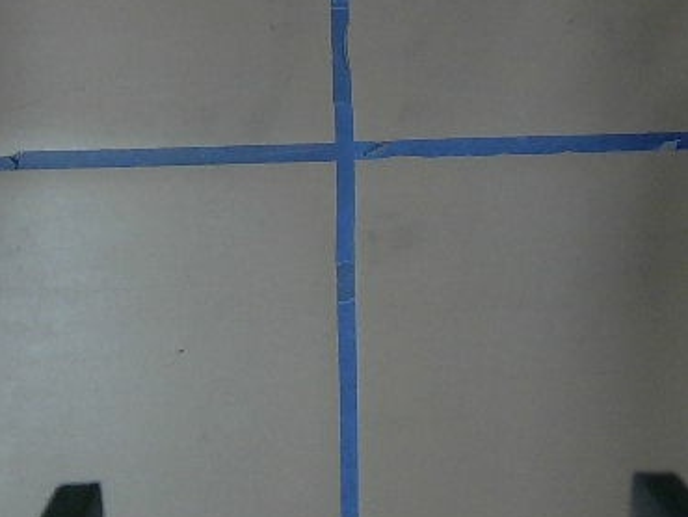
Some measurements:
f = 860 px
pixel (396, 86) depth from viewpoint	46.8 centimetres
distance between pixel (21, 186) and pixel (577, 393)	33.4 centimetres
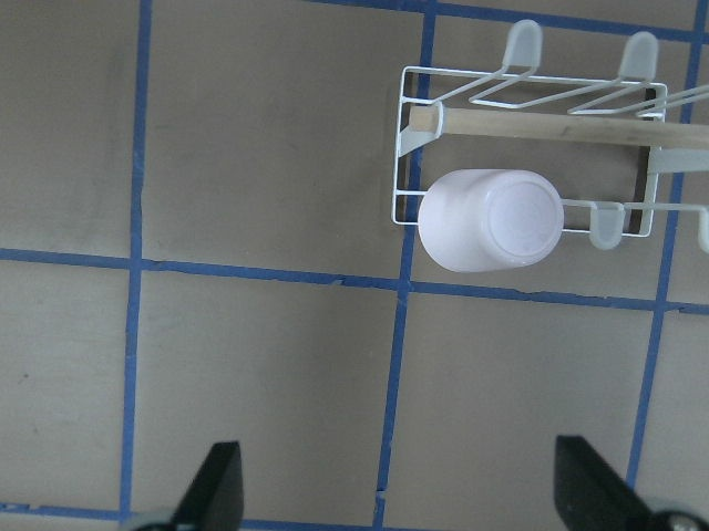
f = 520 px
pixel (419, 444) depth from viewpoint	48.7 centimetres
distance between pixel (553, 160) and pixel (419, 444)	28.8 centimetres
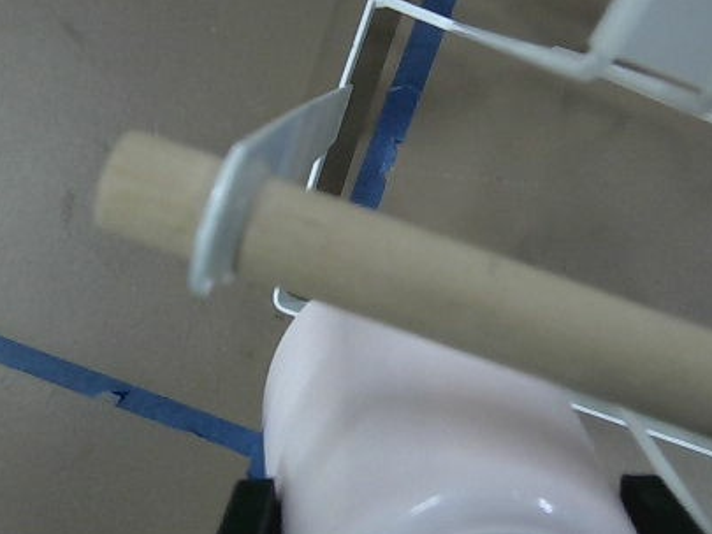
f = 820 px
pixel (238, 169) depth from viewpoint	9.6 centimetres
distance between pixel (27, 299) and pixel (556, 18)	20.4 centimetres
